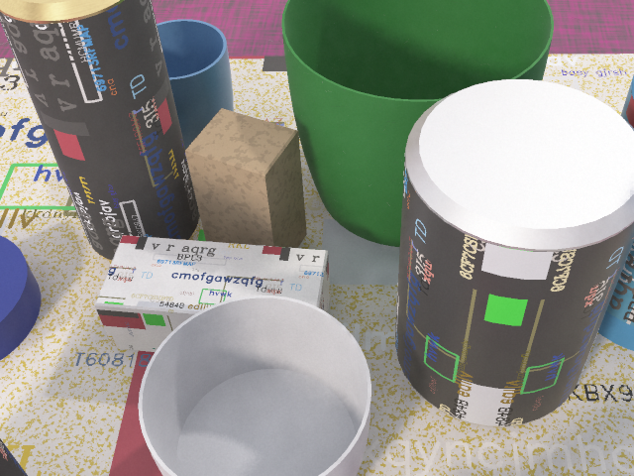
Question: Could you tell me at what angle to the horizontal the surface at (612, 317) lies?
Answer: ~89°.

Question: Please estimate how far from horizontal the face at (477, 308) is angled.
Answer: ~90°.

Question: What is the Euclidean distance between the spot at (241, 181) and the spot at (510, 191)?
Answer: ~12.0 centimeters.

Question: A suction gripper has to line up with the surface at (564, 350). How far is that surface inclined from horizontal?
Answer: ~90°.

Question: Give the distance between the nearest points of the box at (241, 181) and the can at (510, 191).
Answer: ~5.7 centimeters.

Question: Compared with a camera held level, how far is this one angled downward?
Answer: ~49°.

